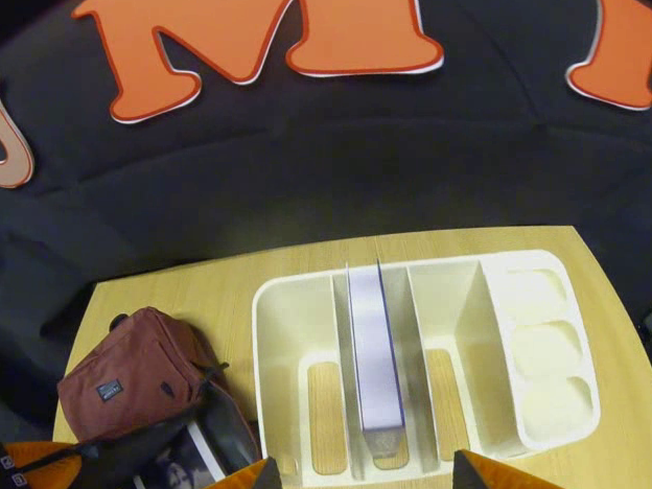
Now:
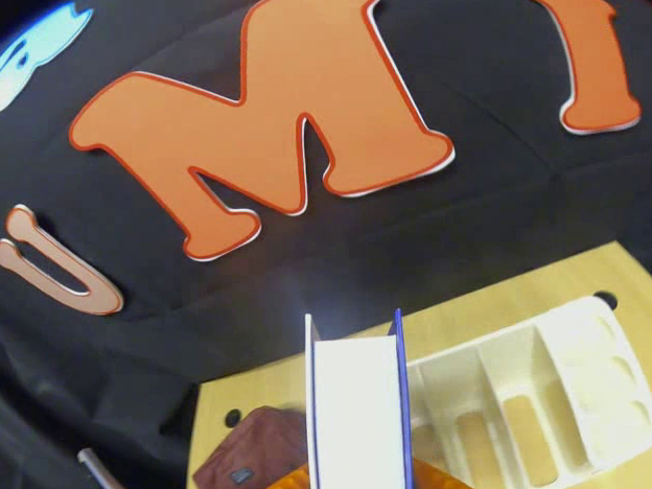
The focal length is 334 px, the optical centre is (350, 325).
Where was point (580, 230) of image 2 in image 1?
[541, 201]
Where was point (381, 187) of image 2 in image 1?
[348, 74]
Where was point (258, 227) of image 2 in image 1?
[197, 91]
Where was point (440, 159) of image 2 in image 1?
[424, 63]
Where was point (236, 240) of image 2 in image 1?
[168, 103]
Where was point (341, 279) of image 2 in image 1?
[269, 176]
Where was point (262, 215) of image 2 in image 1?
[206, 79]
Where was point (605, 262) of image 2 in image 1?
[557, 241]
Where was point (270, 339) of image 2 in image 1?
[179, 236]
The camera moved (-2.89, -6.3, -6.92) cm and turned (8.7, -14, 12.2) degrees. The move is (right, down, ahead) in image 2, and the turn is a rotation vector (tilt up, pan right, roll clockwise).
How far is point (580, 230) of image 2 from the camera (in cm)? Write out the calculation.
In image 1: (541, 201)
Lens distortion: too large to triangulate
Estimated depth ≈ 48.9 cm
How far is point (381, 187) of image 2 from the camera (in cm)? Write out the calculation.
In image 1: (348, 74)
Lens distortion: too large to triangulate
Estimated depth ≈ 35.8 cm
